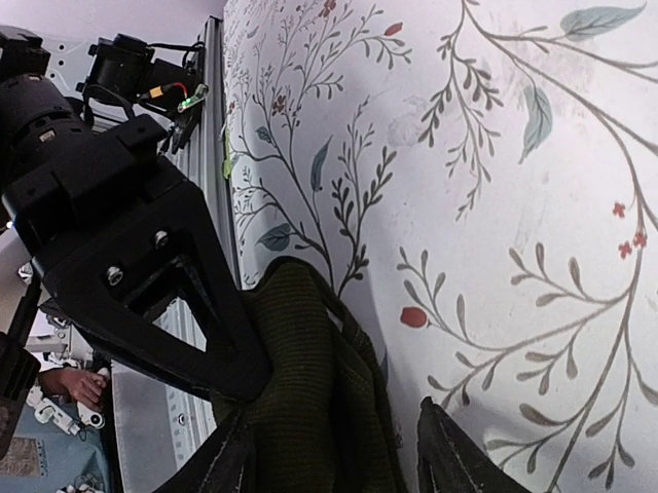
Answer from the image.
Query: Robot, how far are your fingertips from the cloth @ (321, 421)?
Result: ~1.5 cm
